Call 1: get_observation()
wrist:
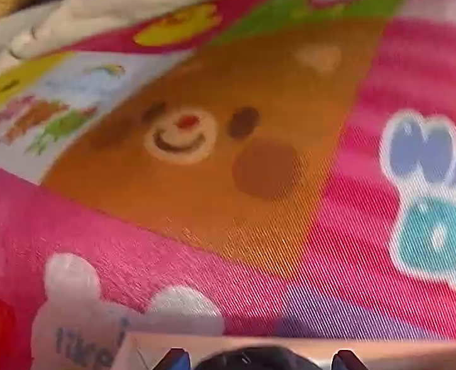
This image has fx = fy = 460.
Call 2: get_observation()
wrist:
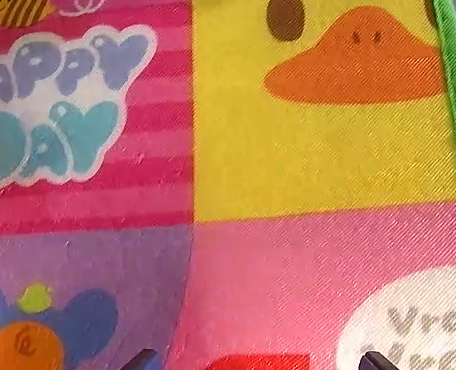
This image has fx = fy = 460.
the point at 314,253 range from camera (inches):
8
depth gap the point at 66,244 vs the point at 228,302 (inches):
2
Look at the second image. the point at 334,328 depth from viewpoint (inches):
7
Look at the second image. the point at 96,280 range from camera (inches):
10
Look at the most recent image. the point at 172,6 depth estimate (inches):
10
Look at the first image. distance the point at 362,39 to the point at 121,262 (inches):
8
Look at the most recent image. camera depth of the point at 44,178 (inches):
10
